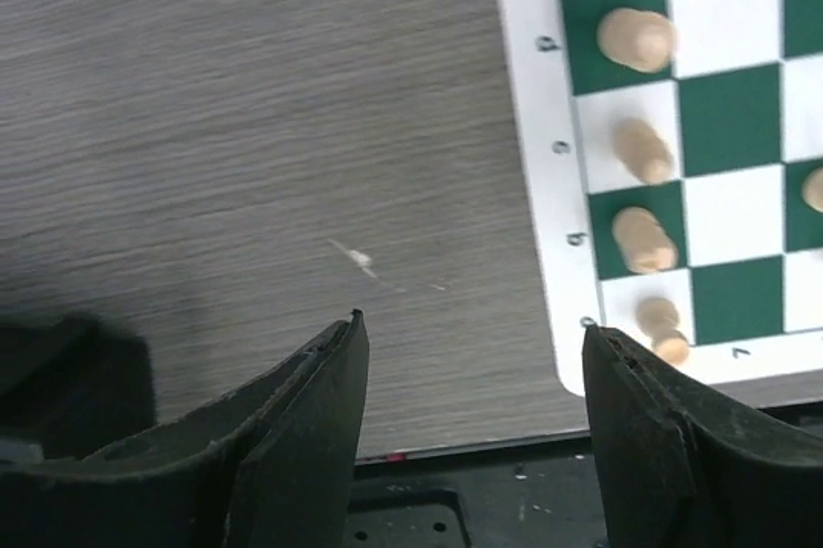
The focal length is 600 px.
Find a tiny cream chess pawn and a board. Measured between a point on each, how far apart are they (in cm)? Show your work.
Tiny cream chess pawn: at (649, 251), depth ≈ 20.0 cm
Board: at (791, 9), depth ≈ 20.2 cm
Difference in the image plane ≈ 9.6 cm
Depth difference = 20.2 − 20.0 = 0.2 cm
Total distance = √(difference in the image plane² + depth difference²) = √(9.6² + 0.2²) = 9.6 cm
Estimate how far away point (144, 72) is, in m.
0.222
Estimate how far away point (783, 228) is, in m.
0.232
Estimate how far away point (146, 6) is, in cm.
21.3
